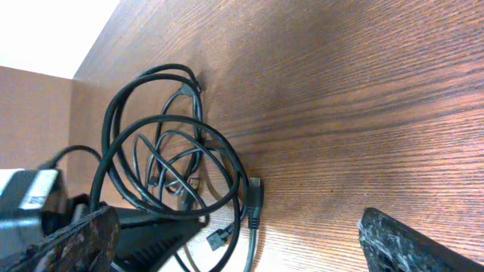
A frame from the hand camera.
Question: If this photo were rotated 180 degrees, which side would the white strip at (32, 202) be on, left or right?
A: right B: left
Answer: A

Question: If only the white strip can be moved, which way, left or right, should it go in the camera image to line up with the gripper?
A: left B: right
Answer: B

